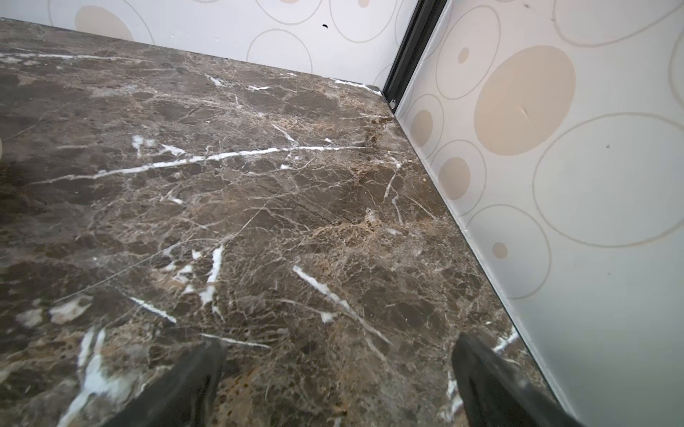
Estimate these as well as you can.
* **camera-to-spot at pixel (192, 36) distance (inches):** 13.2
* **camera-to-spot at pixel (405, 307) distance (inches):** 7.3
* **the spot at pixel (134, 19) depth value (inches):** 12.2
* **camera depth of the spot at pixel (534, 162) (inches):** 9.9
